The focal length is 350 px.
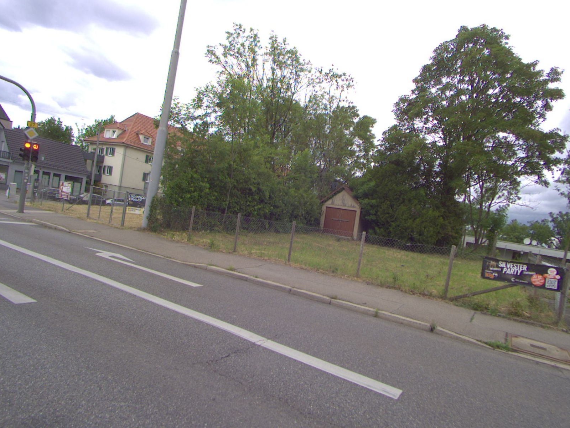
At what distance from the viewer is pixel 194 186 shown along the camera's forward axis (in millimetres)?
15811

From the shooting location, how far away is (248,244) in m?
14.8

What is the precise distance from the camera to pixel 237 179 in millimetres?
17337

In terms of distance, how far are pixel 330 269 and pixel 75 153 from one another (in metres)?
51.8

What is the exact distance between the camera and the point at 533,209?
34.5 meters

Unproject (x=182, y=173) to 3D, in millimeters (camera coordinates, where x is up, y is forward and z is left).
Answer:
(1715, 15726, 4565)

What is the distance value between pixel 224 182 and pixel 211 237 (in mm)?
2819

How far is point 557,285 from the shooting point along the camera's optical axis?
23.8 feet

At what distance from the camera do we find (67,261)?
7692 millimetres

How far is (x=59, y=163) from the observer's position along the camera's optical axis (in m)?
47.4

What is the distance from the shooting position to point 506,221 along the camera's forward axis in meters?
22.7

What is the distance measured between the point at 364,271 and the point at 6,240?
1009 centimetres

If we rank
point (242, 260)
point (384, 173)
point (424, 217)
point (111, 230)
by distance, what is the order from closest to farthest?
1. point (242, 260)
2. point (111, 230)
3. point (424, 217)
4. point (384, 173)

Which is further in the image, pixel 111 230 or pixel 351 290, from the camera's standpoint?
pixel 111 230

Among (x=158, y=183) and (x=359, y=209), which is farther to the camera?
(x=359, y=209)

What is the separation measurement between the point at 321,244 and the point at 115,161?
4623 centimetres

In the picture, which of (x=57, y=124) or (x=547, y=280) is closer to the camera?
(x=547, y=280)

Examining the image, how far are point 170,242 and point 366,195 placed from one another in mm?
16459

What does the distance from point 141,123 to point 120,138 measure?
17.8ft

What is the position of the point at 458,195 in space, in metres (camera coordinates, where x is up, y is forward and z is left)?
(1.25, 24.65, -12.24)

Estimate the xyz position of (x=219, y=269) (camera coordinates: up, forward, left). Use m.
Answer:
(-1.37, 8.93, 1.65)

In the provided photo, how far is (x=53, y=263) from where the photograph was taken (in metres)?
7.34

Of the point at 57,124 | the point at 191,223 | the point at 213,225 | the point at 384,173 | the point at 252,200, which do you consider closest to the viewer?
the point at 191,223
